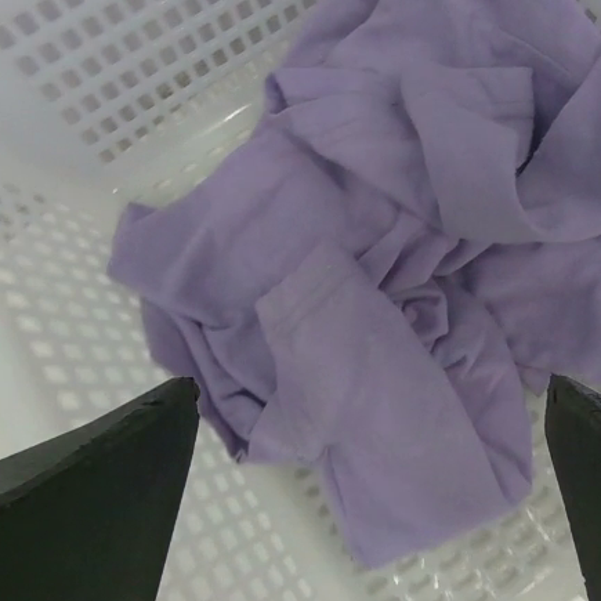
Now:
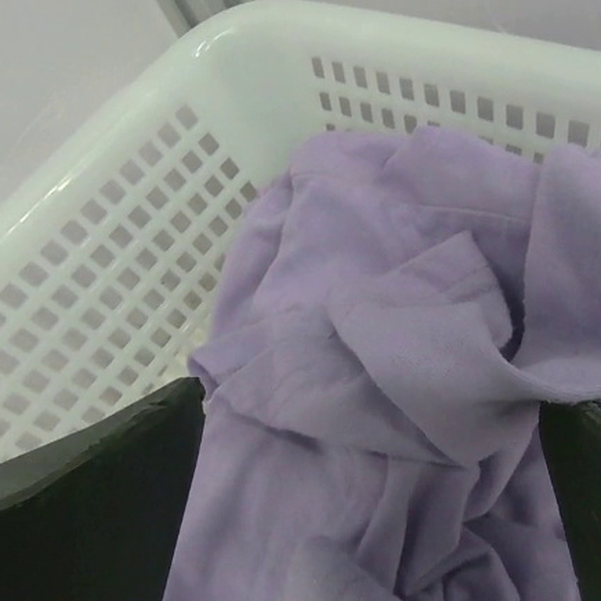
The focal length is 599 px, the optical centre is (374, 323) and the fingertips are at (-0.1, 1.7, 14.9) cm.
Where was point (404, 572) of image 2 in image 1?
[385, 284]
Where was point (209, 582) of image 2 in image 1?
[231, 249]
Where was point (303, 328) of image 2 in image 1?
[376, 89]
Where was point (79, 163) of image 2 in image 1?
out of view
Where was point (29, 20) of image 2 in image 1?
out of view
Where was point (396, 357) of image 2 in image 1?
[443, 142]
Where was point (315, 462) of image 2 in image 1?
[340, 194]
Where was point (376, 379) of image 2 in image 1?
[426, 155]
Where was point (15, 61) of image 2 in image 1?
out of view
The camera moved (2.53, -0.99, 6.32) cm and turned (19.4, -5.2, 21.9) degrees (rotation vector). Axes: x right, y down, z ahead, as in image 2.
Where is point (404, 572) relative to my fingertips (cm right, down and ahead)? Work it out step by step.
Same point in image 1: (385, 284)
Lens distortion: small
Corrected for the turn = (385, 284) rotated by (-19.4, 5.2, -21.9) degrees = (464, 474)
Disparity in y = 474 - 572 = -98 px
Pixels from centre = 474 - 323 = 151 px
Depth = (focal length * move down - pixels from centre * move ahead) / disparity = (599 * (-0.99) - 151 * 6.32) / (-98) = (-593.01 - 954.32) / (-98) = -1547.33 / (-98) = 15.8 cm
Right of the camera = (x - centre x) * depth / focal length = (404 - 374) * 15.8 / 599 = 0.8 cm
Down from the camera = (y - centre y) * depth / focal length = (572 - 323) * 15.8 / 599 = 6.6 cm
From the fingertips = (right, down, depth) - fingertips = (0.8, 6.6, 15.8) - (-0.1, 1.7, 14.9) = (0.9, 4.9, 0.9) cm
Between the fingers? no
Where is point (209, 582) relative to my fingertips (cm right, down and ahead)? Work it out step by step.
Same point in image 1: (231, 249)
Lens distortion: small
Corrected for the turn = (231, 249) rotated by (-19.4, 5.2, -21.9) degrees = (305, 499)
Disparity in x = 305 - 209 = 96 px
Pixels from centre = 305 - 374 = -69 px
Depth = (focal length * move right - pixels from centre * move ahead) / disparity = (599 * 2.53 - (-69) * 6.32) / 96 = (1515.47 - (-436.08)) / 96 = 1951.55 / 96 = 20.3 cm
Right of the camera = (x - centre x) * depth / focal length = (209 - 374) * 20.3 / 599 = -5.6 cm
Down from the camera = (y - centre y) * depth / focal length = (582 - 323) * 20.3 / 599 = 8.8 cm
From the fingertips = (right, down, depth) - fingertips = (-5.6, 8.8, 20.3) - (-0.1, 1.7, 14.9) = (-5.5, 7.1, 5.4) cm
Between the fingers? no
